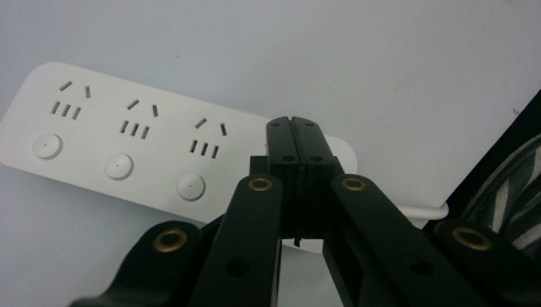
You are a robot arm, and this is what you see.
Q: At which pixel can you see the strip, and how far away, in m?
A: (120, 136), 0.16 m
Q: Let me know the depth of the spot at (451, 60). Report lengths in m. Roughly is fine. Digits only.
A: 0.22
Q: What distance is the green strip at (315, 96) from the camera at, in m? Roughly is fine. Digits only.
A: No green strip in view
